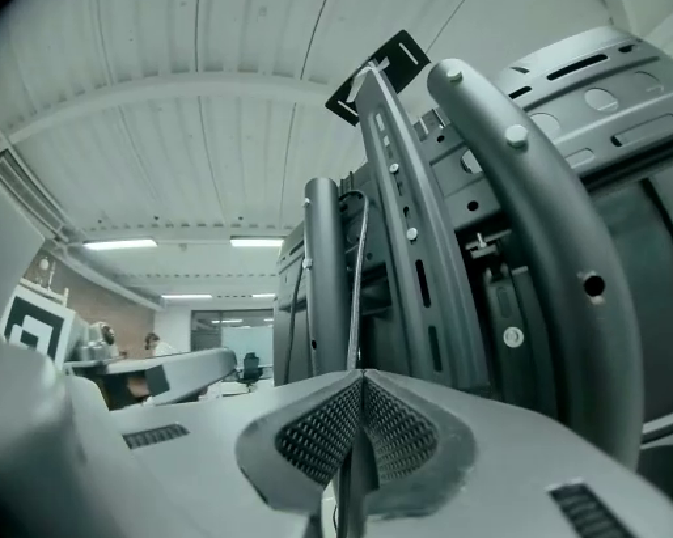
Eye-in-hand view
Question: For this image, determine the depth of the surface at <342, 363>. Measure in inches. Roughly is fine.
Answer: 7

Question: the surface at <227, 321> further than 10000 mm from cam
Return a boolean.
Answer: false

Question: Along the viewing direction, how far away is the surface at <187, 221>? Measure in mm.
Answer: 2245

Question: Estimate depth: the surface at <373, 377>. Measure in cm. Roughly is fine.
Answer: 9

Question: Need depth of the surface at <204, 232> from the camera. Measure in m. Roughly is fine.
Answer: 2.40

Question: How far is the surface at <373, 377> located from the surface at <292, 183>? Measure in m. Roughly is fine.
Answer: 2.12

